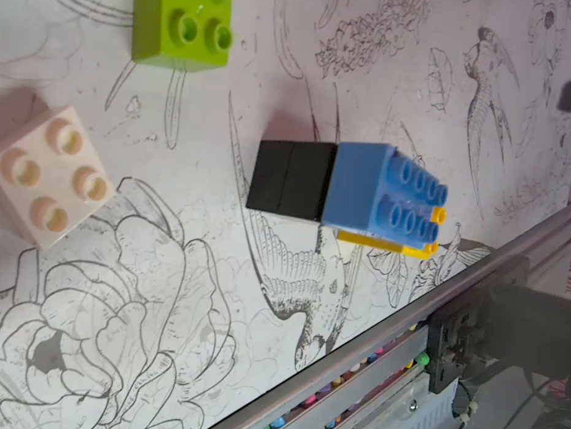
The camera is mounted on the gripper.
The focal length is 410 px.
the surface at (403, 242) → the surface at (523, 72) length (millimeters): 312
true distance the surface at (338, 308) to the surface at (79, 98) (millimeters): 206
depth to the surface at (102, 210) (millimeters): 146
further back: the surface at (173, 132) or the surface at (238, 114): surface at (238, 114)
